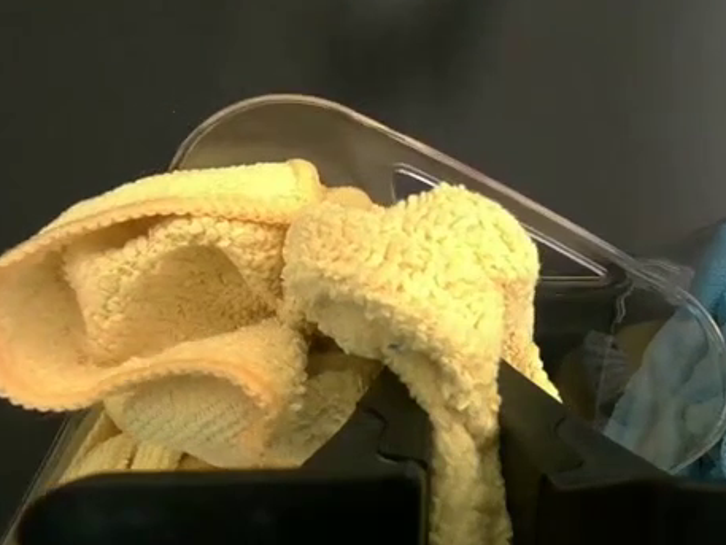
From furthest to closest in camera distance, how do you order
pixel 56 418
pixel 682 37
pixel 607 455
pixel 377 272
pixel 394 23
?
pixel 682 37, pixel 394 23, pixel 56 418, pixel 377 272, pixel 607 455

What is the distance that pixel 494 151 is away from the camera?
266 mm

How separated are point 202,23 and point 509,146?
0.159m

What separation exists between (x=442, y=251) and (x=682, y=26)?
0.341 metres

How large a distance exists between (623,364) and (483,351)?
0.214 m

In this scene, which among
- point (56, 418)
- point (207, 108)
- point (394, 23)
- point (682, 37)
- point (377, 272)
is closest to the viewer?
point (377, 272)

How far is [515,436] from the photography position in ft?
0.218

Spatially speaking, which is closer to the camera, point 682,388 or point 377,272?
point 377,272

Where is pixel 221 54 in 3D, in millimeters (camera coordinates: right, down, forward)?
(-63, -97, 235)

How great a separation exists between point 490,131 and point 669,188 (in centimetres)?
12.4

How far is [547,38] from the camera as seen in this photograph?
0.288m

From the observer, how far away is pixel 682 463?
0.597ft

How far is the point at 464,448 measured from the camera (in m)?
0.073

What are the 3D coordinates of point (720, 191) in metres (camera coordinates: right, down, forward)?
(0.228, -0.052, 0.307)

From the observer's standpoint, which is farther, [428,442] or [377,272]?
[377,272]

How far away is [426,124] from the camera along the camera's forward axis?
0.258m

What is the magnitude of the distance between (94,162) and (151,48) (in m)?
0.056

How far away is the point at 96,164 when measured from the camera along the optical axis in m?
0.213

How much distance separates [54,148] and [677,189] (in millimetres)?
324

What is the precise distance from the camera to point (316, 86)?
245mm

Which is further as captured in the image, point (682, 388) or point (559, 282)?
point (559, 282)

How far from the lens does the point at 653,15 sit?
31.5 cm

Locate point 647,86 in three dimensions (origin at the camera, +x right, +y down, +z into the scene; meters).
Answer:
(0.176, -0.115, 0.304)
